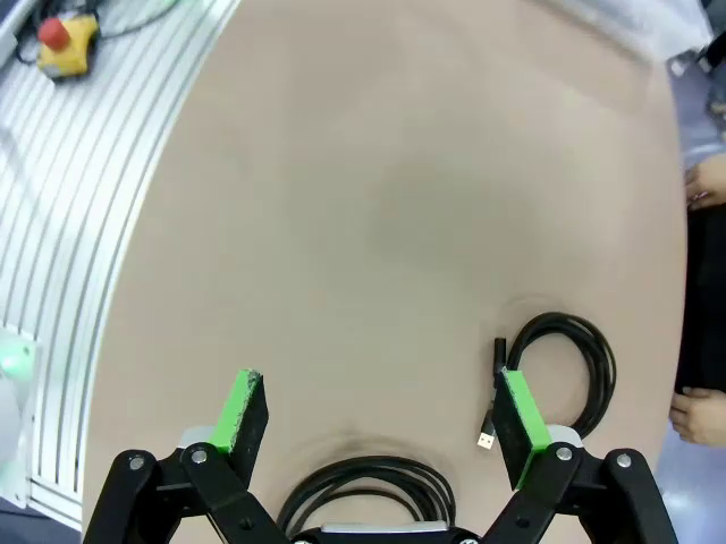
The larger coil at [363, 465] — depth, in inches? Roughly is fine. About 12 in.
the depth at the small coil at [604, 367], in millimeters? About 348 mm.
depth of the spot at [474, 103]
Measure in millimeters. About 375 mm.
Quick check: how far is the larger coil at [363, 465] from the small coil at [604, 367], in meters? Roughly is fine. About 0.25 m.
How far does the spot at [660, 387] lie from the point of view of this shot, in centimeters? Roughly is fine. About 38 cm.
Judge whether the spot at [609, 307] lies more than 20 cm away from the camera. Yes.
